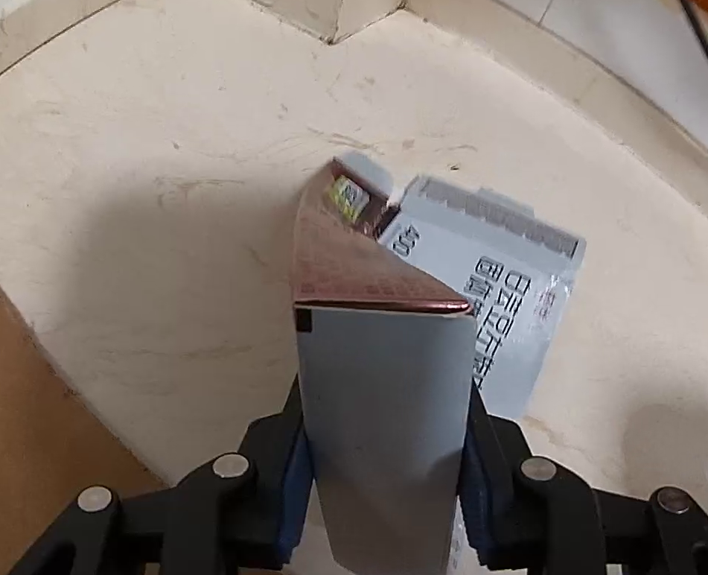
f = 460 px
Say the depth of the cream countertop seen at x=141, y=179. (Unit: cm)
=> 19.0cm
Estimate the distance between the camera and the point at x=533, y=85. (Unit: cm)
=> 27.5cm
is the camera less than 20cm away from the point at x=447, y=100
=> no
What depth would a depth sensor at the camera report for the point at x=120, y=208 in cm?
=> 18.2cm
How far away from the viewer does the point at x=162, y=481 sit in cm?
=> 13.7cm
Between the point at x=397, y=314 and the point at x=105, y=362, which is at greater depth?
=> the point at x=105, y=362
